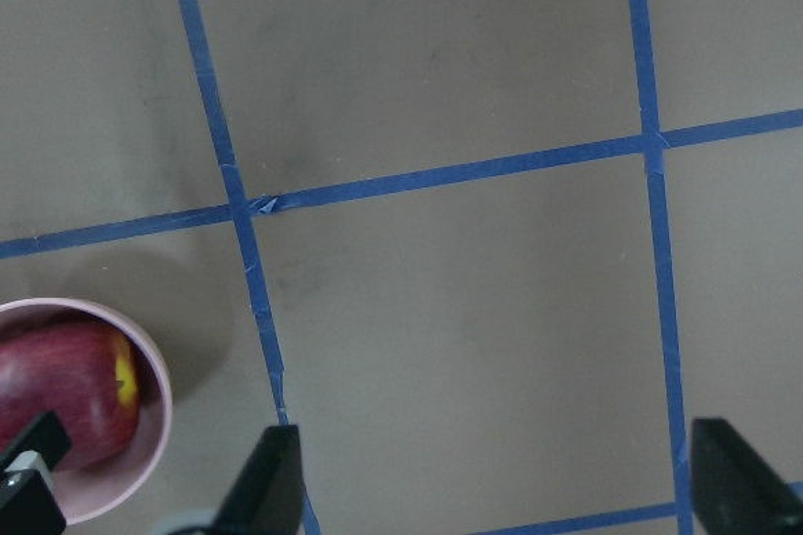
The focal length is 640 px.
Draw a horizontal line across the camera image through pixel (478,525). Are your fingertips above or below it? In the camera image, the fingertips are above pixel (478,525).
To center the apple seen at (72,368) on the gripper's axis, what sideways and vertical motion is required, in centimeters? Shift 20.3 cm left and 4.2 cm down.
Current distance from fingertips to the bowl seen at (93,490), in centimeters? 29.2 cm from the fingertips.
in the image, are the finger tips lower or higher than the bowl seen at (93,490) In the image, the finger tips appear higher than the bowl seen at (93,490).
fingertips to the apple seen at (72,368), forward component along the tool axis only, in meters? Still 0.159 m.
